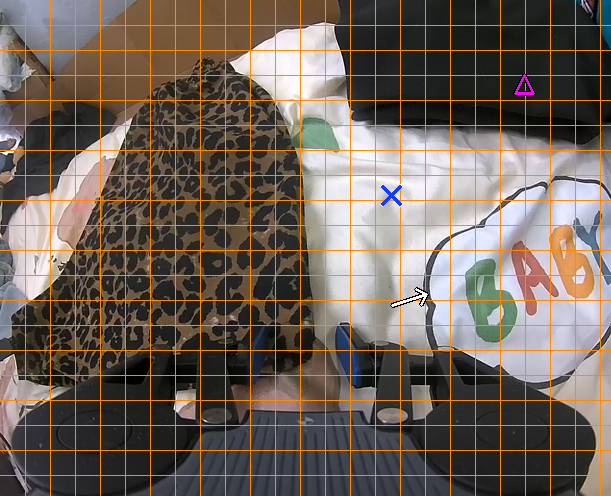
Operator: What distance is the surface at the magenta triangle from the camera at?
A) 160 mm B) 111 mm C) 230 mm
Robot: A
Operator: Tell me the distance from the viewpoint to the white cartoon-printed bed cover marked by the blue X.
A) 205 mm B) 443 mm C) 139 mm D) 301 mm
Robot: A
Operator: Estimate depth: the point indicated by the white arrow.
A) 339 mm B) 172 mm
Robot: B
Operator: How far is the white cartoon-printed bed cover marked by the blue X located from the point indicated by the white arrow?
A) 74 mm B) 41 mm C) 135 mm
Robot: A
